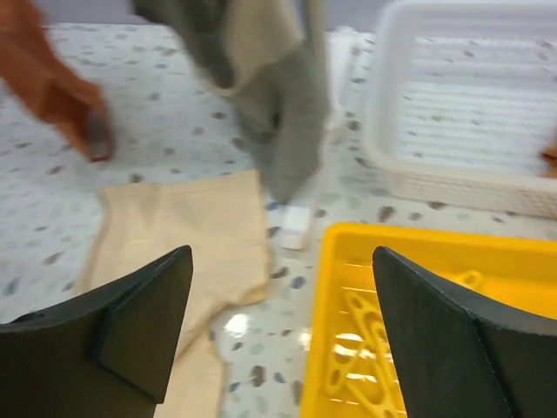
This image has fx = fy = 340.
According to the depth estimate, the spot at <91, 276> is 395 millimetres from the camera.
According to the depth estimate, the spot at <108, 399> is 80 millimetres from the camera.
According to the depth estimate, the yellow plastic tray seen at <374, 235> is 315 millimetres from the camera.
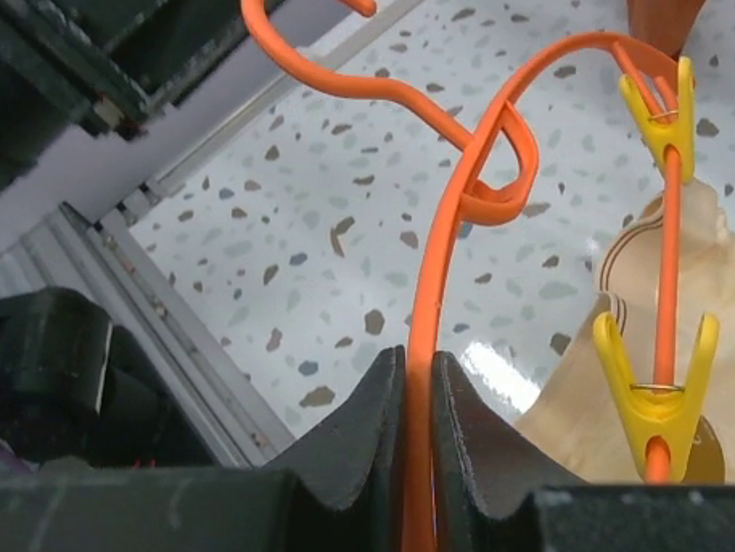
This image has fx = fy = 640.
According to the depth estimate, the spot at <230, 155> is 620 millimetres from the camera.
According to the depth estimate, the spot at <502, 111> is 203 millimetres from the camera.
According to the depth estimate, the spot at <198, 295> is 538 millimetres from the camera.
